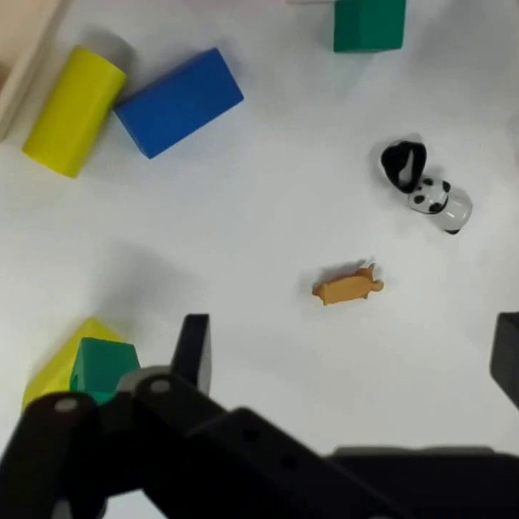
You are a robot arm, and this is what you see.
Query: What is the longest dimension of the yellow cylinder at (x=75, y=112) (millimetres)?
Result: Estimated 60 millimeters.
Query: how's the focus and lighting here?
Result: Slightly soft, with diffuse light and soft shadows
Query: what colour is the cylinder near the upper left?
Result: The cylinder is yellow.
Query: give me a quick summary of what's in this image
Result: A black gripper over a white surface with coloured blocks, a small orange-brown animal-shaped figure and a small black, white and clear object scattered around.
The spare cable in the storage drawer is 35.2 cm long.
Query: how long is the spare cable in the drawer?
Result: The spare cable is 35.2 cm long.
